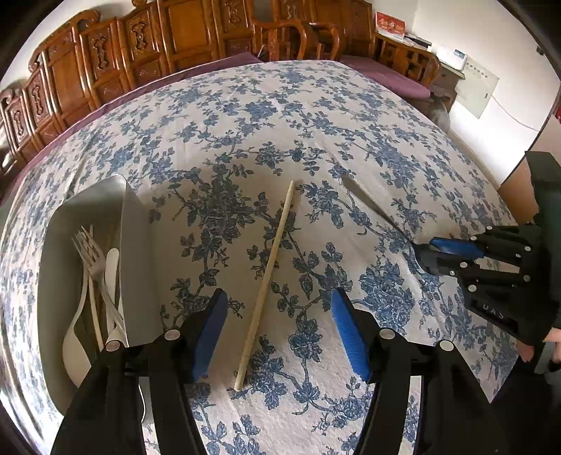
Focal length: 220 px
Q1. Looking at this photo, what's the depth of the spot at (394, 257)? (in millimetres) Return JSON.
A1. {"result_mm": 181}

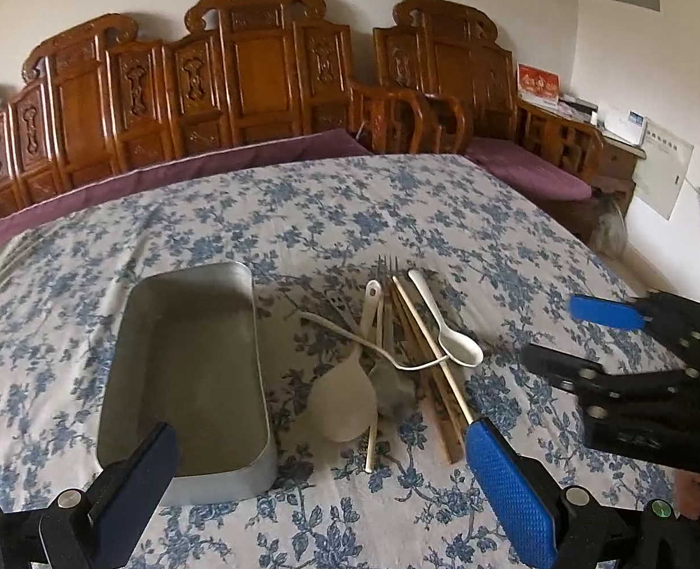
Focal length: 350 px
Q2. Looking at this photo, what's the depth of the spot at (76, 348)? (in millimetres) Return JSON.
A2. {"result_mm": 296}

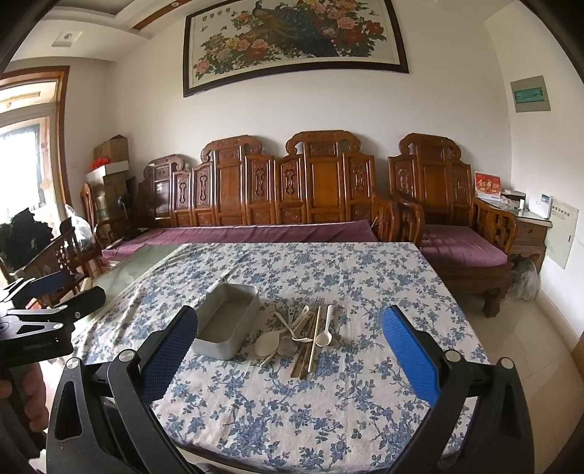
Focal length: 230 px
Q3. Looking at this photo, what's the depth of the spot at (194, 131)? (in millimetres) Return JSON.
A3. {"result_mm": 1598}

